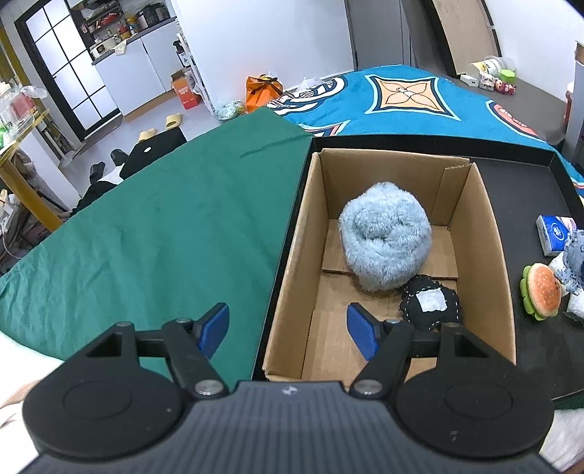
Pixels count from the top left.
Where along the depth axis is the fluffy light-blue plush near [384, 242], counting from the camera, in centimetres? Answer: 20.5 centimetres
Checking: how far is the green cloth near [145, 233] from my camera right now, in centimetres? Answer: 39.6 centimetres
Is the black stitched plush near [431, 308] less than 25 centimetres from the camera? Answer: yes
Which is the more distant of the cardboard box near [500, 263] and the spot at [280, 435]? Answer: the cardboard box near [500, 263]
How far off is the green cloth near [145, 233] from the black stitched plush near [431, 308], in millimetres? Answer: 407 millimetres
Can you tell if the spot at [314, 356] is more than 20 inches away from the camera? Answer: no
